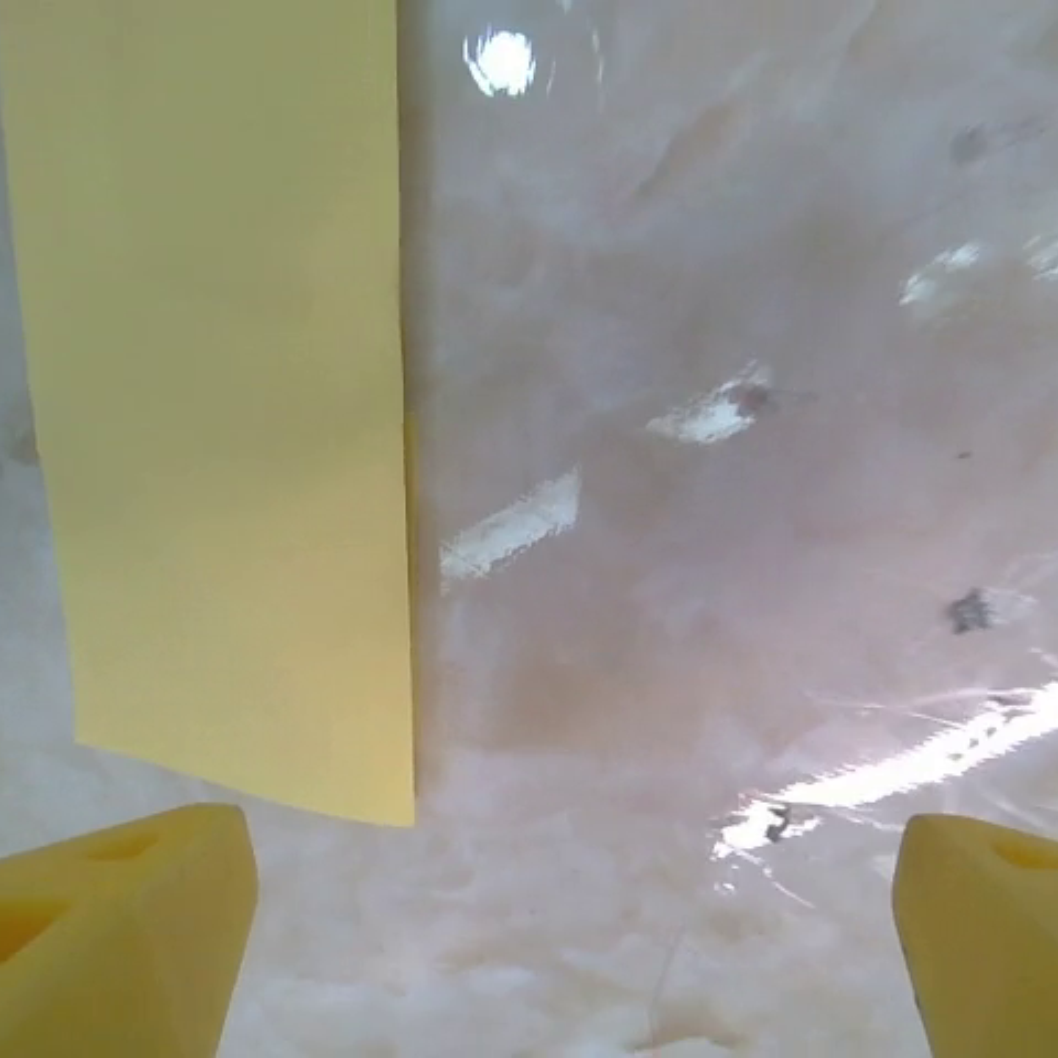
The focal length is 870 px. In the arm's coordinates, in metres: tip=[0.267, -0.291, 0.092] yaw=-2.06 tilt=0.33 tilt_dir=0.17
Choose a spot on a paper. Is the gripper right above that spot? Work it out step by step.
Paper: at (201, 144)
Going straight down, the gripper lands at: (659, 633)
Offset right in the image: about -0.096 m
Offset up in the image: about 0.096 m
Image right, in the arm's axes = (cos(yaw), sin(yaw)) = (cos(-2.06), sin(-2.06)) = (-0.470, -0.883)
Image up, in the arm's axes = (-sin(yaw), cos(yaw)) = (0.883, -0.470)
Move = offset right * image right + offset up * image up = -0.096 * (-0.470, -0.883) + 0.096 * (0.883, -0.470) = (0.130, 0.040) m
Target = tip + move = (0.267, -0.291) + (0.130, 0.040) = (0.397, -0.251) m
Distance to move = sqrt(0.130^2 + 0.040^2) = 0.136 m
Lined up (within 0.02 m)? 0.136 >= 0.02, so no
